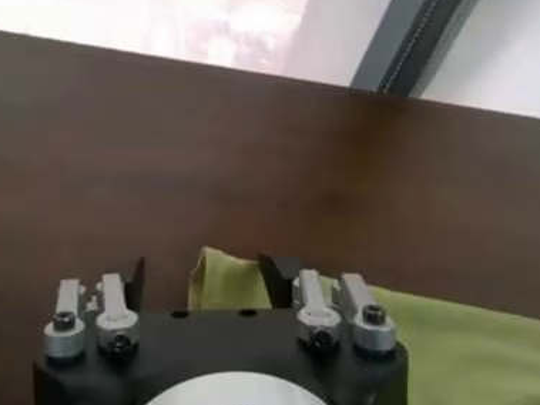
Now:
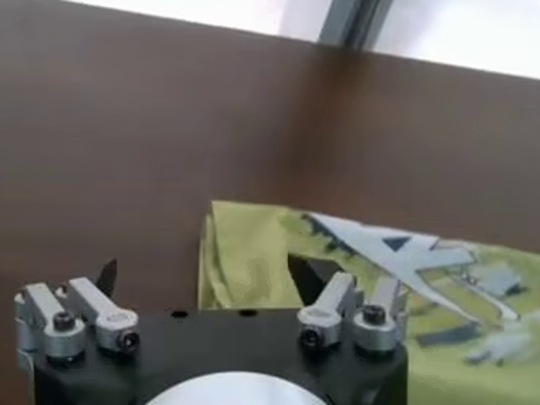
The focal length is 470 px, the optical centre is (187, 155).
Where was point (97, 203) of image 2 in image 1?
out of view
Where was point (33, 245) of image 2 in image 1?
out of view
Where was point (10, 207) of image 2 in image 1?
out of view
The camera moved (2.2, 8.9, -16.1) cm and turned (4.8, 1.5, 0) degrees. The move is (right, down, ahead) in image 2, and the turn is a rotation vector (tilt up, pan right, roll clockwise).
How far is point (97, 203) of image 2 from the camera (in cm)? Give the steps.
Match in image 1: out of view, so can't triangulate
Depth: about 33.2 cm
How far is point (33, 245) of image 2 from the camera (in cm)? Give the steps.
Match in image 1: out of view, so can't triangulate
Depth: about 29.2 cm
